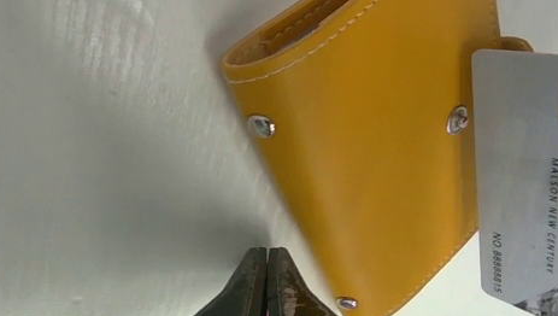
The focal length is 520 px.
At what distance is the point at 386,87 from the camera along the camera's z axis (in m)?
0.133

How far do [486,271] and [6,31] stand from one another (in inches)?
5.95

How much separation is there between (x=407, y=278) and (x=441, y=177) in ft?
0.114

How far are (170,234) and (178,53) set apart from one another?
0.045 metres

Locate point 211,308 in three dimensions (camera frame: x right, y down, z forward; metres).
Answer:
(-0.013, 0.028, 0.095)

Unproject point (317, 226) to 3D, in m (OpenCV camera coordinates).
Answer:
(0.011, 0.019, 0.143)

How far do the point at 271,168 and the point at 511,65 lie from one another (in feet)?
0.218

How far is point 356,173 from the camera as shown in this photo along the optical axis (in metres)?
0.138

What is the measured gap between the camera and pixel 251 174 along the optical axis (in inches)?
5.46

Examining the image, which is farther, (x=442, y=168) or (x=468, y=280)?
(x=468, y=280)

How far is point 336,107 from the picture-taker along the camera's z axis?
4.99 inches

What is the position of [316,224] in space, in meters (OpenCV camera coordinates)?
(0.010, 0.019, 0.143)

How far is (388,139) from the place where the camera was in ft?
0.460

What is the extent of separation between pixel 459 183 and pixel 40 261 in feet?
0.399

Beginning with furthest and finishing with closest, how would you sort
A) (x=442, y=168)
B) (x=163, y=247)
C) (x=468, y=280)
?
(x=468, y=280) > (x=442, y=168) > (x=163, y=247)

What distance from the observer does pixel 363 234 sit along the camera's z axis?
0.148 meters

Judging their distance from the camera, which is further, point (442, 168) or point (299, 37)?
point (442, 168)

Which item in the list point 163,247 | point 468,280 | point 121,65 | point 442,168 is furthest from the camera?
point 468,280

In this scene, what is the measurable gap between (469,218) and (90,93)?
0.413 ft

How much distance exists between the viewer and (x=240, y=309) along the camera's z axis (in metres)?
0.094

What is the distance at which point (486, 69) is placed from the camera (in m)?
0.142

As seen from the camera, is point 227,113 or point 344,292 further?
point 344,292

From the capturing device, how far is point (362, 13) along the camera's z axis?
0.398 ft
